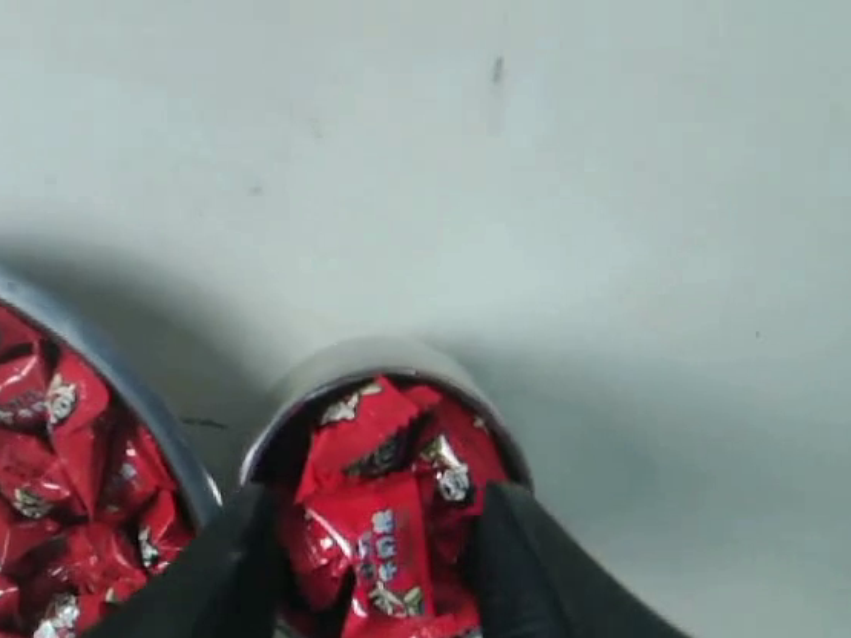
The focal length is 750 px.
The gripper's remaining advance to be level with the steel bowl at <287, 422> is 2 inches.
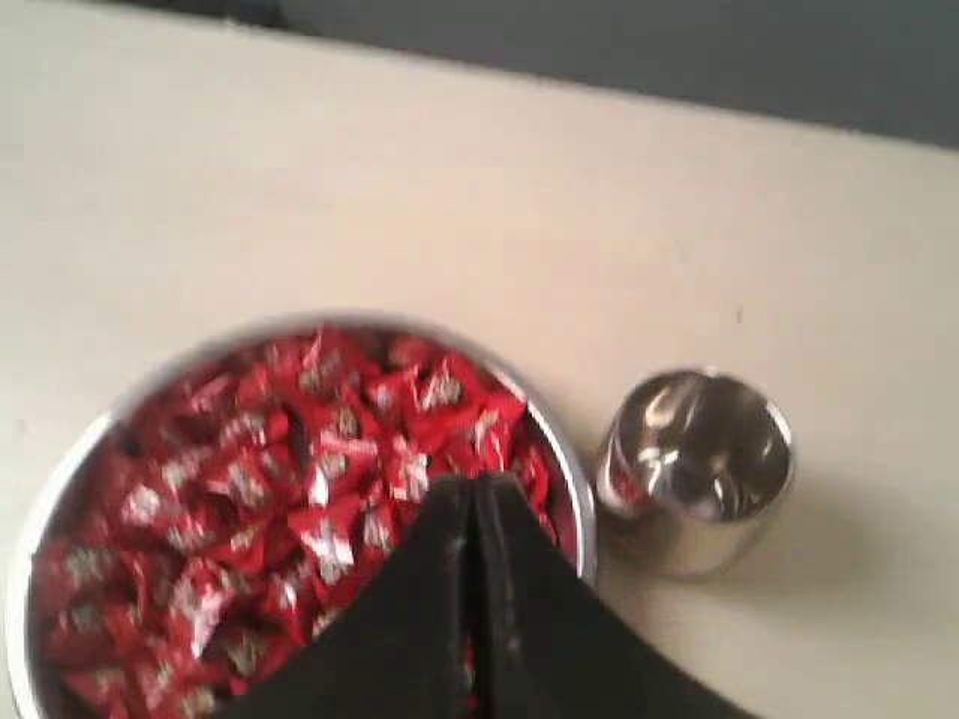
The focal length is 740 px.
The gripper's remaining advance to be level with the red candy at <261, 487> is 7 inches.
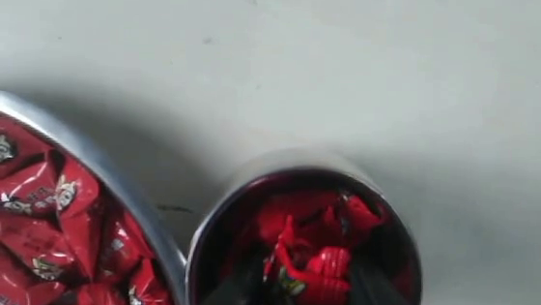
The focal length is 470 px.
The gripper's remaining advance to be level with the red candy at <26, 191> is 3 inches.
